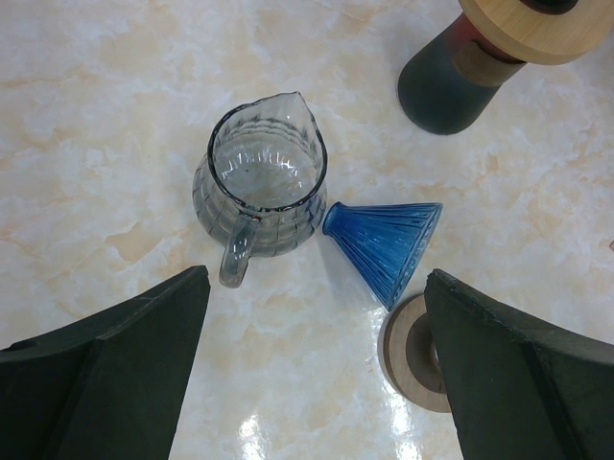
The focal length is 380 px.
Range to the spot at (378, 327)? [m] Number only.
0.326
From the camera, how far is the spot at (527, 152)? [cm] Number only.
39.7
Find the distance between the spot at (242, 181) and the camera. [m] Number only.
0.326
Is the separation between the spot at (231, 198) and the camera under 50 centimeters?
yep
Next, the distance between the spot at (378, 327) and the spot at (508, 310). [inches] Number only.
9.2
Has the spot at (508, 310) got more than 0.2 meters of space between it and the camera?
nope
